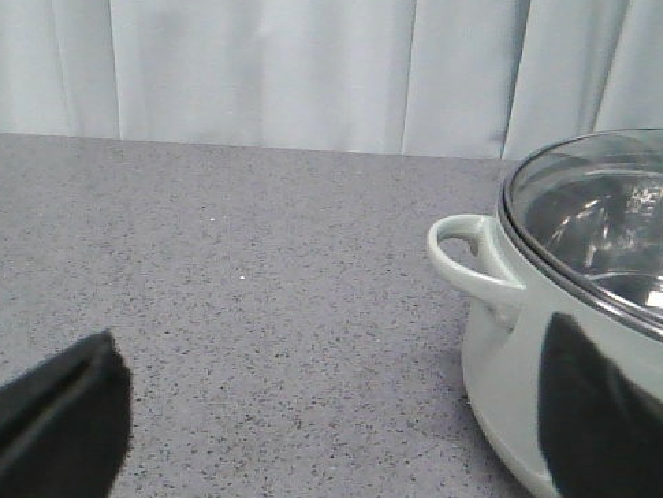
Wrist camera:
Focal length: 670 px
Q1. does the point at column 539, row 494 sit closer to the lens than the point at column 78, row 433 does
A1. no

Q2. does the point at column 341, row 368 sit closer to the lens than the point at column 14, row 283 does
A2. yes

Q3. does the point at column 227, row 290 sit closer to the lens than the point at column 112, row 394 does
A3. no

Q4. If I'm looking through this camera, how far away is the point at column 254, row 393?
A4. about 41.1 cm

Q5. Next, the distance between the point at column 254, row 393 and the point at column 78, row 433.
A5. about 32.8 cm

